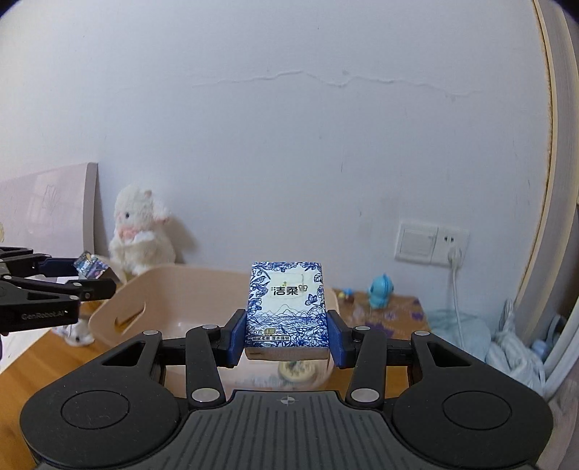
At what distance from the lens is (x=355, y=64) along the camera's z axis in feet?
1.383

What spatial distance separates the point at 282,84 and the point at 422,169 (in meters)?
0.329

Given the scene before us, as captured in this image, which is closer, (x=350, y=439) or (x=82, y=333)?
(x=350, y=439)

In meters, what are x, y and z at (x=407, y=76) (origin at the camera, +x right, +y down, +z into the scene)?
(0.230, -0.350, 0.411)

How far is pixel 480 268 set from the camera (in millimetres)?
530

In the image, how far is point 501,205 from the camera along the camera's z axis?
468 mm

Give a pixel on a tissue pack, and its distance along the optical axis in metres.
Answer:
(286, 311), 0.134 metres

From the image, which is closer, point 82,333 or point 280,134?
point 82,333

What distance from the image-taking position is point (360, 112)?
1.511ft

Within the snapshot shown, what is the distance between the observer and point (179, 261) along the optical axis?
65.3 cm

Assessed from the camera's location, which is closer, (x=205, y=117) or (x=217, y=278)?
(x=217, y=278)

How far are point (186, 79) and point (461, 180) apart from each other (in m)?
0.636

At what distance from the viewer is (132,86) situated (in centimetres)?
49.2

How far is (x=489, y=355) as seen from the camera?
426 mm

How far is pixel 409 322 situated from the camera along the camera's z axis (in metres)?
0.488

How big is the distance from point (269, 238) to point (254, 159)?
6.78 inches

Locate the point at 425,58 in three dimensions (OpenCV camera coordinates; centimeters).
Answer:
(27.2, -39.4, 38.6)

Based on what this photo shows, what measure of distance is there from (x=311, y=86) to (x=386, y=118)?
0.159m
